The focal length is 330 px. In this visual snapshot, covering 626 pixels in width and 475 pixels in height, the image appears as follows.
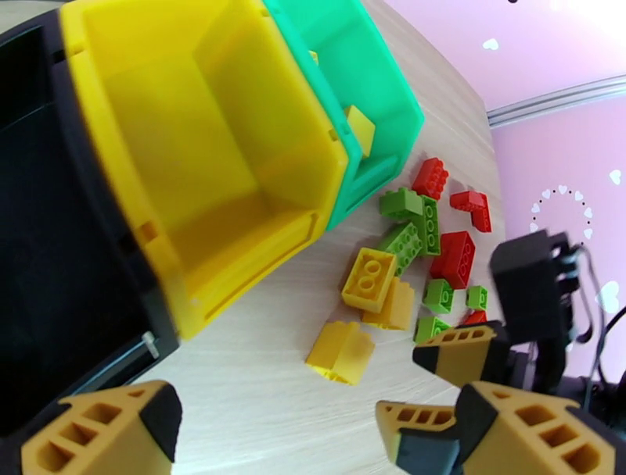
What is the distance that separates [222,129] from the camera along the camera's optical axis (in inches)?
8.55

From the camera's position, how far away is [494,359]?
192mm

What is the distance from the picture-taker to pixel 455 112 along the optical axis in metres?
0.513

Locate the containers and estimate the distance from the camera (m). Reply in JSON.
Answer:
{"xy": [196, 156], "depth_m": 0.203}

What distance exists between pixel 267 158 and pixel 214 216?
0.051 meters

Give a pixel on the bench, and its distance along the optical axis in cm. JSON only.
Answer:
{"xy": [258, 406], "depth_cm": 21.1}

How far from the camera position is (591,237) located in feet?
1.694

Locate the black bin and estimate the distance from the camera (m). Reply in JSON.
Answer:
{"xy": [39, 234], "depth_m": 0.131}

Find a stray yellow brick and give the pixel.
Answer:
(360, 129)

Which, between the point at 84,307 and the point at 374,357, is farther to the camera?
the point at 374,357

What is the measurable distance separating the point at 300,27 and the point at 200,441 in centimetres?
34.1

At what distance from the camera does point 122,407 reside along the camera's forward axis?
0.222 feet

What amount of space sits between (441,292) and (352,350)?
15.7 centimetres

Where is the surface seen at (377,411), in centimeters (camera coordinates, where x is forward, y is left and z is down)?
(18.3, -3.8, 10.4)

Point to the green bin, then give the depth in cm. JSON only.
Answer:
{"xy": [383, 86], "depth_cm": 25.8}

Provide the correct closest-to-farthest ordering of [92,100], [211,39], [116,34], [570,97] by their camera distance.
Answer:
[92,100] → [116,34] → [211,39] → [570,97]

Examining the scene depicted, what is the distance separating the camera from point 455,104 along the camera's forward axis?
20.53 inches

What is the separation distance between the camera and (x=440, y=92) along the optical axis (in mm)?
482

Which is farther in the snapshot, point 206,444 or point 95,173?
point 206,444

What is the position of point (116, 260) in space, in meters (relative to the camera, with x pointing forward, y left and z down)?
(0.105, 0.074, 0.006)

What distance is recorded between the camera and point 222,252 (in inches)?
7.54

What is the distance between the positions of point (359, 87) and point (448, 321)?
11.95 inches
